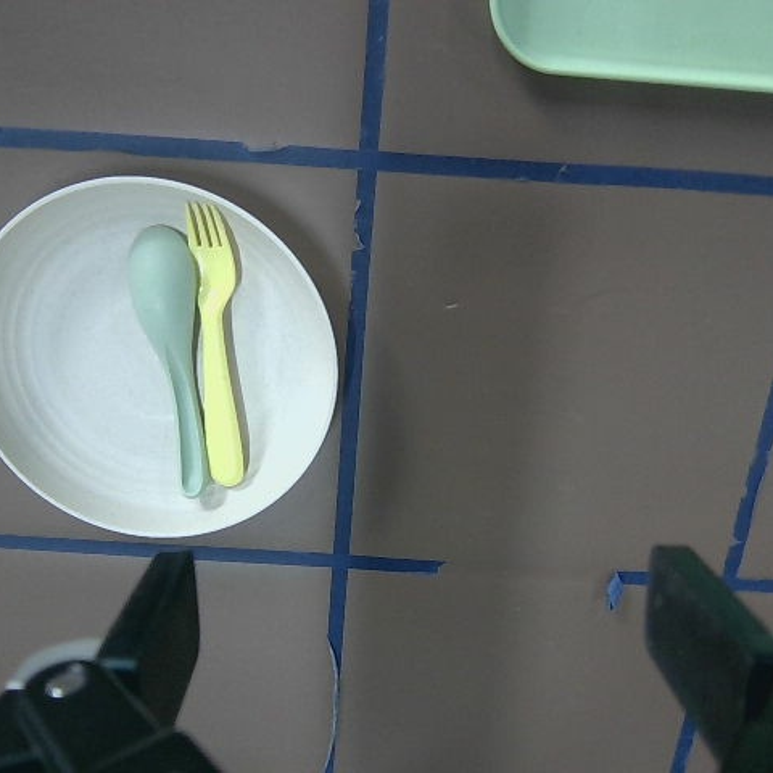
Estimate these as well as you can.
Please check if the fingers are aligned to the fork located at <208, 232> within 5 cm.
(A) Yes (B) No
(B)
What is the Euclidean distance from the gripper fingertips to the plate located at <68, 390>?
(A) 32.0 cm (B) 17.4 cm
(A)
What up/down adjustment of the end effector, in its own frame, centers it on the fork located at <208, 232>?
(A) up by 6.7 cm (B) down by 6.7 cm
(A)
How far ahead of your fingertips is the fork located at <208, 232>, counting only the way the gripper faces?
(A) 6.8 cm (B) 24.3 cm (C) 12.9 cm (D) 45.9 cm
(B)
